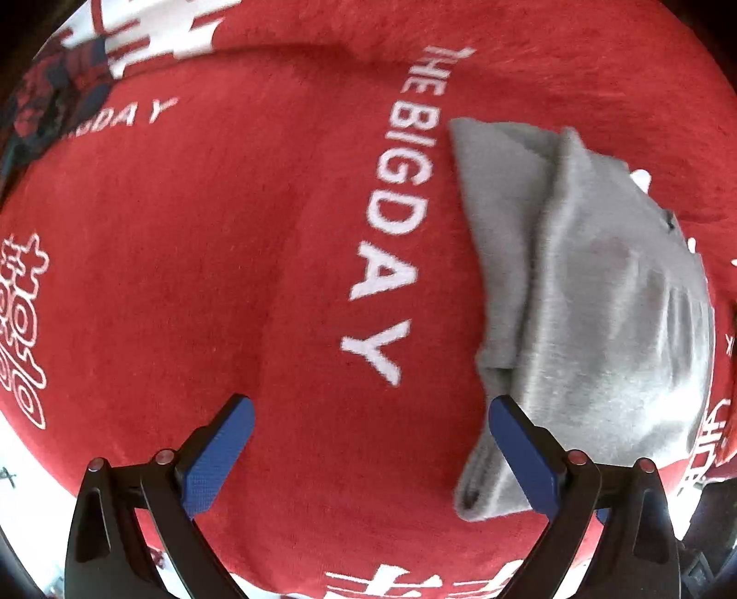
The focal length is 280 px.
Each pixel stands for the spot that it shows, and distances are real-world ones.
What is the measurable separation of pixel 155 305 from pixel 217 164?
13.7 cm

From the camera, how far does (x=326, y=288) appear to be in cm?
20.3

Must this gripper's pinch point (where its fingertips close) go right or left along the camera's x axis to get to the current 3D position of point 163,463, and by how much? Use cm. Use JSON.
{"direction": "left", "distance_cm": 6.0}

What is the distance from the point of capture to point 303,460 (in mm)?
186

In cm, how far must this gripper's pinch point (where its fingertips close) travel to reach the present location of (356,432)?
7.8

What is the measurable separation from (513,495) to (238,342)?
0.706 feet

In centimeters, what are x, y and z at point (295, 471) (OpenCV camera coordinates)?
(-5.5, 12.2, 18.5)

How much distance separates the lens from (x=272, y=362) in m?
0.198

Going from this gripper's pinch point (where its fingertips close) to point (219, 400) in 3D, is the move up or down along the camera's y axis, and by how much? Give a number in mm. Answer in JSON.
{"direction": "down", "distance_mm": 37}

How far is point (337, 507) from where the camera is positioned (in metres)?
0.179

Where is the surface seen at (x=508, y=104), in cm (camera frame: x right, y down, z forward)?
(14.8, -21.4, 21.8)

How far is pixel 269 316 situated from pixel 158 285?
105 millimetres

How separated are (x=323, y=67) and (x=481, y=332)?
0.289 metres

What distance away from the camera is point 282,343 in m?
0.200

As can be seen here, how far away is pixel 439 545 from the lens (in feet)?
0.563

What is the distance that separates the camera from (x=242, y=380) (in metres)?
0.197

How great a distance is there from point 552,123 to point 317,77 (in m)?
0.257

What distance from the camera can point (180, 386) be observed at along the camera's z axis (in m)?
0.186

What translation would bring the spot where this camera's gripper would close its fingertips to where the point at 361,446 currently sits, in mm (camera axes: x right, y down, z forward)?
(-4, 63, 55)

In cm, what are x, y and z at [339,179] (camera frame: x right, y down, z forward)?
(-2.4, -10.5, 21.6)

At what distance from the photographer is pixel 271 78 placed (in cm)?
21.5

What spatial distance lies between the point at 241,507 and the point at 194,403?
9.6cm
